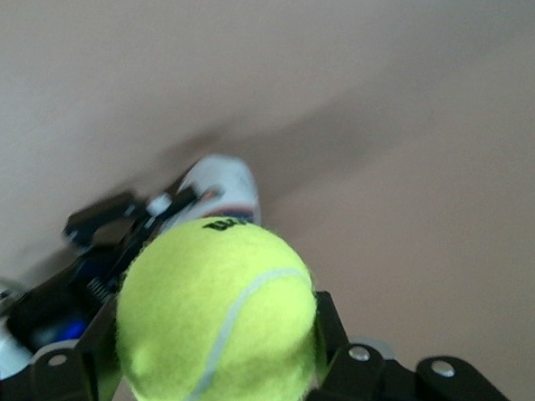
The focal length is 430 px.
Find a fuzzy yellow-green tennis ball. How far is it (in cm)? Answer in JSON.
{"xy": [219, 318], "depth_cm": 12.2}
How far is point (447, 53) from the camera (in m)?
0.42
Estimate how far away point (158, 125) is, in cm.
43.6
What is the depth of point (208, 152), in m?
0.45
